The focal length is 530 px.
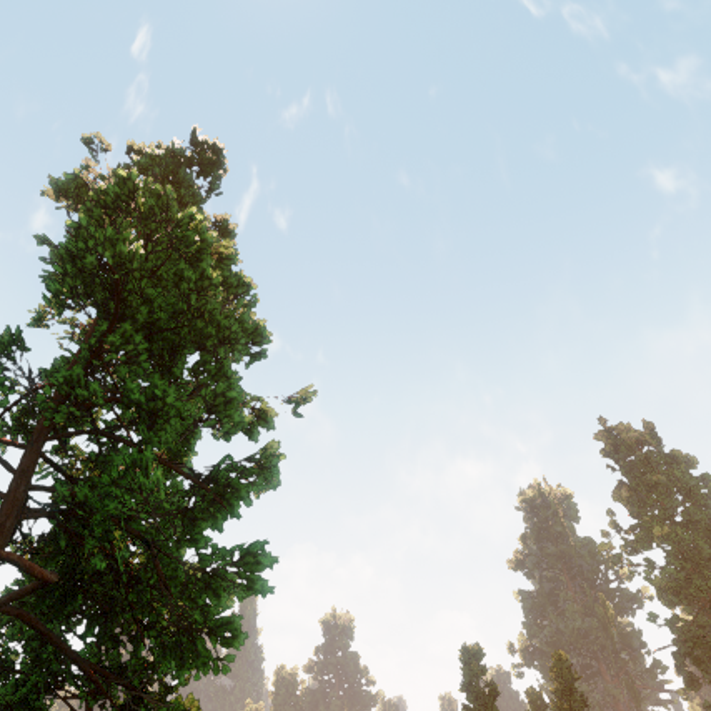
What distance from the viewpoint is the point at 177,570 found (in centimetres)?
1575

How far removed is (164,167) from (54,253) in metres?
6.90

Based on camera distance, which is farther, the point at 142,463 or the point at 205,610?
the point at 205,610

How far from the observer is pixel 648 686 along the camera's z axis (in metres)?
82.3

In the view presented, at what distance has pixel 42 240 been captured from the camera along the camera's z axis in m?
19.9

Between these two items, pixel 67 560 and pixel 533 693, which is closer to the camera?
pixel 67 560

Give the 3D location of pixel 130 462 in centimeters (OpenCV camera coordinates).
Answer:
(-518, 241, 1162)

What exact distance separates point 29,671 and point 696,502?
206 ft

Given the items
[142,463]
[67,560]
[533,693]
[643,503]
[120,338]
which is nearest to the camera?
[142,463]

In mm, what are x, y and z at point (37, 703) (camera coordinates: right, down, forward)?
(-10724, 11647, 16786)

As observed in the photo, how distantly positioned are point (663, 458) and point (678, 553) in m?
9.76

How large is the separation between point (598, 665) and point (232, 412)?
90.9m

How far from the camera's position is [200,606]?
13.5 meters

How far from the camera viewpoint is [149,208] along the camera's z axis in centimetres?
1752

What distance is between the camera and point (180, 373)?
1845 cm

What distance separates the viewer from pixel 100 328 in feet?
48.0

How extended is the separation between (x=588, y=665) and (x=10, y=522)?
92770 mm

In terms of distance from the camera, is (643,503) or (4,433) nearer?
(4,433)

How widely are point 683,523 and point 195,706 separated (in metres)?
55.2

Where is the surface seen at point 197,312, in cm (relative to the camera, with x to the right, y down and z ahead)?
(-579, -159, 1856)

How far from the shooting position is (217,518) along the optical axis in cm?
1432

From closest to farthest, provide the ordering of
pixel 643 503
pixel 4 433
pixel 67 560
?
pixel 67 560 → pixel 4 433 → pixel 643 503

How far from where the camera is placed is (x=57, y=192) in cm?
1894
